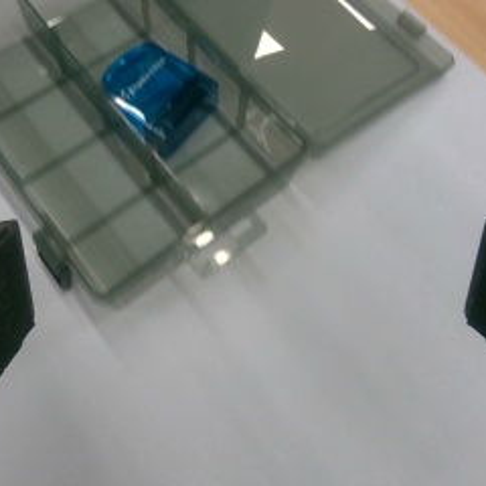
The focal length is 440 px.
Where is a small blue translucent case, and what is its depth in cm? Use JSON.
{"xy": [165, 96], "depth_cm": 24.9}
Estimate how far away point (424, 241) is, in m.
0.254
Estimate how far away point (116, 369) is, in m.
0.223
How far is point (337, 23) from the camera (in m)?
0.306
